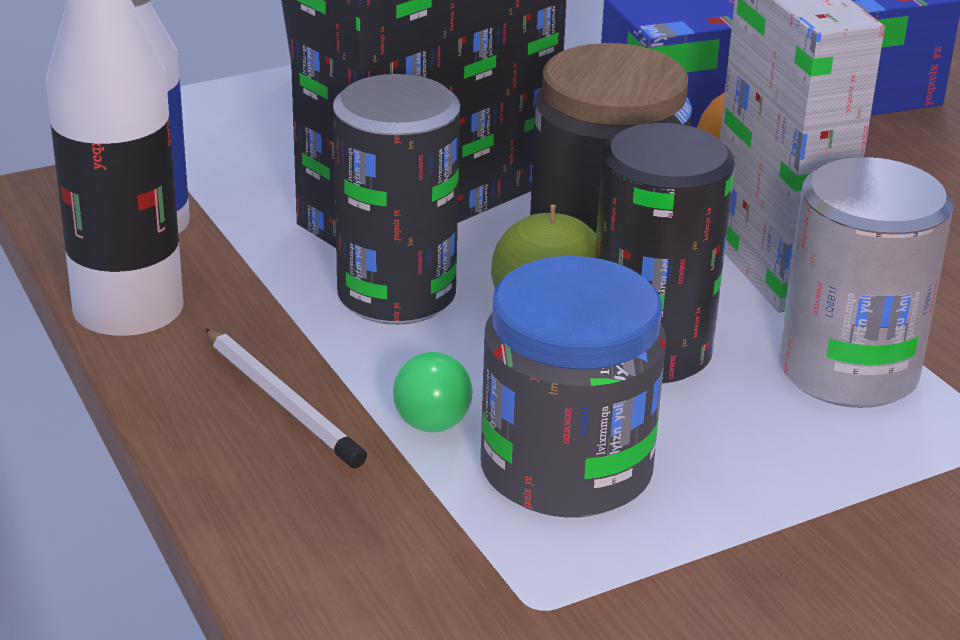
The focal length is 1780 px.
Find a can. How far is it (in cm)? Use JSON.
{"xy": [670, 228], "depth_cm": 87.0}
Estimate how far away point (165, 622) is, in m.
1.933
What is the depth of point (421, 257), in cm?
94.2
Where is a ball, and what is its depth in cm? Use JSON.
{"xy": [432, 392], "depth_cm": 85.9}
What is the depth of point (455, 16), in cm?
98.5
